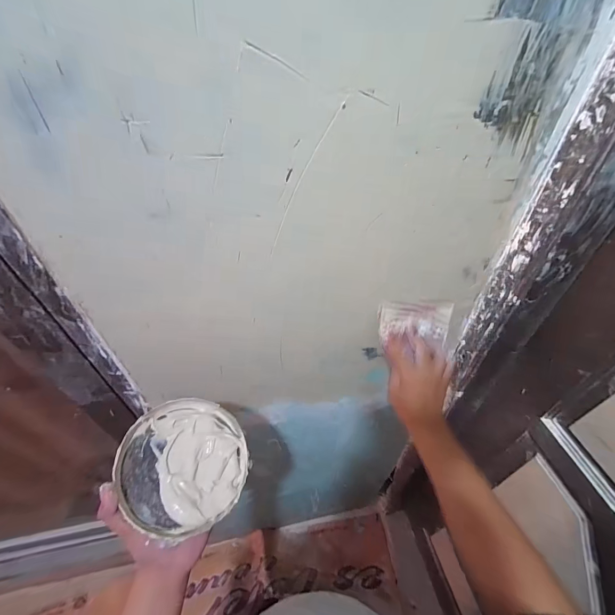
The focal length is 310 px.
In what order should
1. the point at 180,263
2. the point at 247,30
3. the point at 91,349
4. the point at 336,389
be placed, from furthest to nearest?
1. the point at 336,389
2. the point at 91,349
3. the point at 180,263
4. the point at 247,30

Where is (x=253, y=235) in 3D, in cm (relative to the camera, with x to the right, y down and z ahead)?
(-6.2, -8.3, 35.9)

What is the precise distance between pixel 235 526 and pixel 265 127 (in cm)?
144.4

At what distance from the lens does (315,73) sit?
0.862 feet

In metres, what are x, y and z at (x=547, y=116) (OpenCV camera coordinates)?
(0.250, -0.199, 0.322)

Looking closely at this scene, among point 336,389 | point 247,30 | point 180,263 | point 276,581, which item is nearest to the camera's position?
point 247,30

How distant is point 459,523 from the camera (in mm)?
395

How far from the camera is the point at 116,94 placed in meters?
0.248

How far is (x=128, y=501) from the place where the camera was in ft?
1.102

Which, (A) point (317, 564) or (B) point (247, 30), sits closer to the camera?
(B) point (247, 30)

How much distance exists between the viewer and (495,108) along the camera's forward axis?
30.8 cm

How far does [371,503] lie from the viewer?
127.6 centimetres

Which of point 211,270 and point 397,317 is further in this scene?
point 397,317

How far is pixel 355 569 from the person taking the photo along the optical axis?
1.171 meters

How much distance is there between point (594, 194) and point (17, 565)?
1.698m

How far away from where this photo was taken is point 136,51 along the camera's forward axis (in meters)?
0.234

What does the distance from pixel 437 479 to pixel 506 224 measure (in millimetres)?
359

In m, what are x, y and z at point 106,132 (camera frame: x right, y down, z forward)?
(-0.171, -0.149, 0.262)

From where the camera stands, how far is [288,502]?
3.561 feet

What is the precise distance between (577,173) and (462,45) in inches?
7.38

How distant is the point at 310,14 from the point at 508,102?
0.209m

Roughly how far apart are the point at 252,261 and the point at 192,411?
223mm

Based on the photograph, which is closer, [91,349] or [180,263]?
[180,263]
